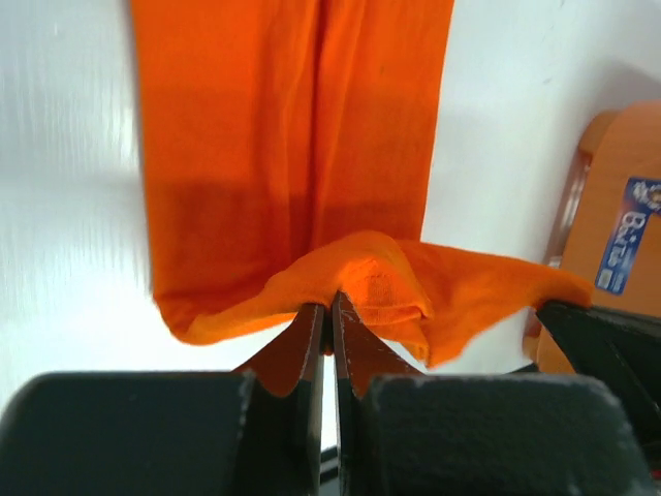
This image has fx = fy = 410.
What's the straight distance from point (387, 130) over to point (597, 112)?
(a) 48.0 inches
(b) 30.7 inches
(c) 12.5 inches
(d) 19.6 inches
(c) 12.5 inches
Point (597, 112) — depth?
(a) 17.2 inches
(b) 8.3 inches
(a) 17.2 inches
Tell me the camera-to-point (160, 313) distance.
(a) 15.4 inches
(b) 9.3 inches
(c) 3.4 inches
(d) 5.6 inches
(b) 9.3 inches
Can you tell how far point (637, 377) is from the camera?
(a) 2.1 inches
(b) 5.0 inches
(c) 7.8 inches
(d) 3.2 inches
(c) 7.8 inches
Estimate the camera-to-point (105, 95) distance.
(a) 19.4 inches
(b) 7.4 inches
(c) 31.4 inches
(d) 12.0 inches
(b) 7.4 inches
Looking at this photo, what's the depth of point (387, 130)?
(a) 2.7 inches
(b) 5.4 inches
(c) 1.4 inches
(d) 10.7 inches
(d) 10.7 inches
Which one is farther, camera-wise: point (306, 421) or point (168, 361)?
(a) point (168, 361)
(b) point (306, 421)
(a) point (168, 361)
